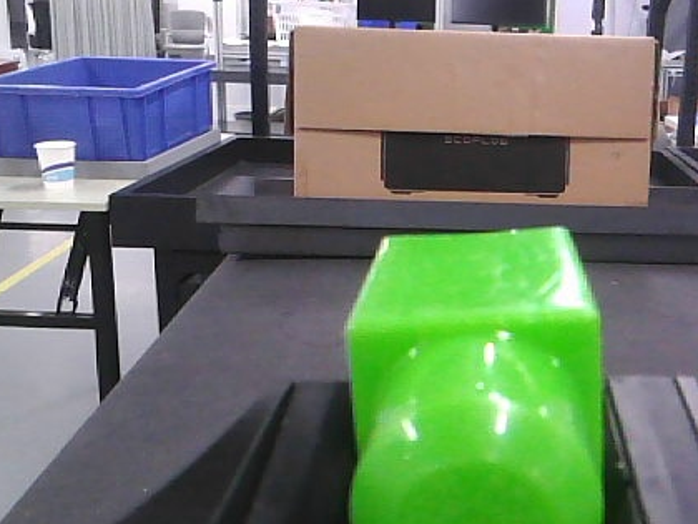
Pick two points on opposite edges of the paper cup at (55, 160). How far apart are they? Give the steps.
True size ≈ 7.3 cm
Edges: (55, 140), (55, 182)
Apparent size = 182 - 140 = 42 px
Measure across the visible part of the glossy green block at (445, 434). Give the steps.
True size ≈ 2.8 cm
Edges: (354, 437), (603, 430)
Apparent size = √((603 - 354)² + (437 - 430)²) = 249 px
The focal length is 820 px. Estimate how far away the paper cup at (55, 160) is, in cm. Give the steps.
Depth = focal length · true size / apparent size = 820 · 7.3 / 42 = 142.5 cm
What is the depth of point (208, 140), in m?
1.839
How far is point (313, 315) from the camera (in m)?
0.852
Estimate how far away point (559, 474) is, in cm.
8.2
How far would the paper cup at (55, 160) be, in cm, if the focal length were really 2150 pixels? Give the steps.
Depth = focal length · true size / apparent size = 2150 · 7.3 / 42 = 373.7 cm
